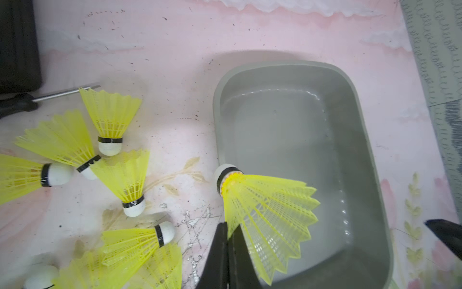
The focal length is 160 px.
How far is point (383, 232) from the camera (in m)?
0.255
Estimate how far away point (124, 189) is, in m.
0.198
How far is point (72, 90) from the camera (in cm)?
22.1
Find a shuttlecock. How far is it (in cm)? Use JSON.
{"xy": [111, 108], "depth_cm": 19.2}
